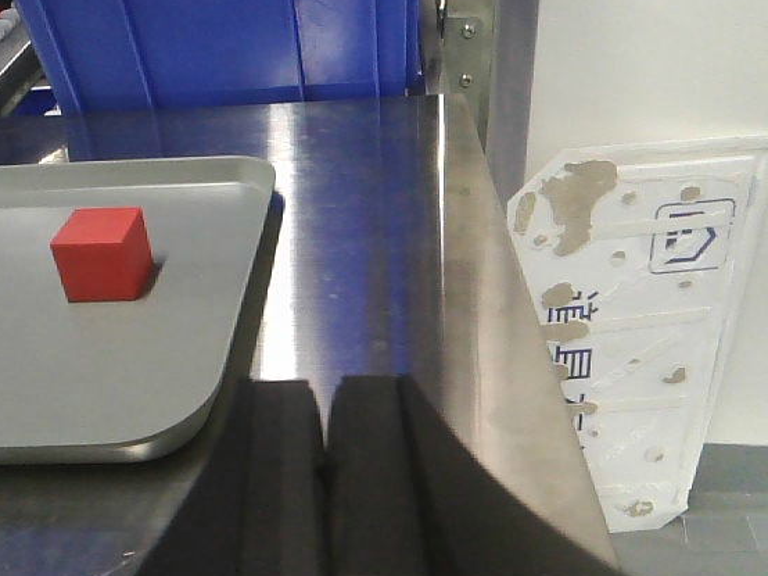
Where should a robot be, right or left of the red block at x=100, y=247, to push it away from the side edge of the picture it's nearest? left
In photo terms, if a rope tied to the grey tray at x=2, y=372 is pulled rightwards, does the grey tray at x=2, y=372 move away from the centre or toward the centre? toward the centre
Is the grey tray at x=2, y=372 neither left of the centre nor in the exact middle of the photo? no
